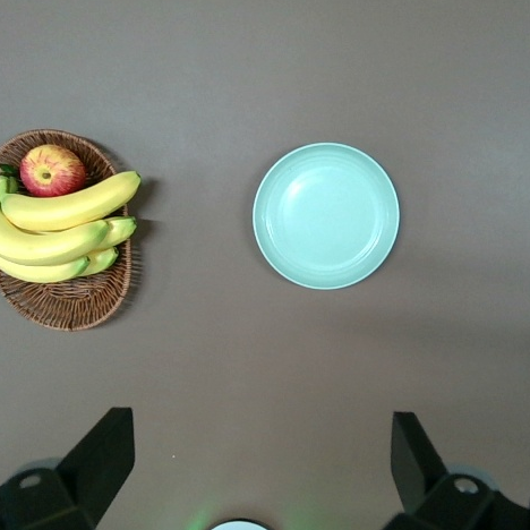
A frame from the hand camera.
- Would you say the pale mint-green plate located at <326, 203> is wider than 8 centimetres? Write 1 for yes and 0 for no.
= 1
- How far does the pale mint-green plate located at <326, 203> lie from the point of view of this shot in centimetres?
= 61.4
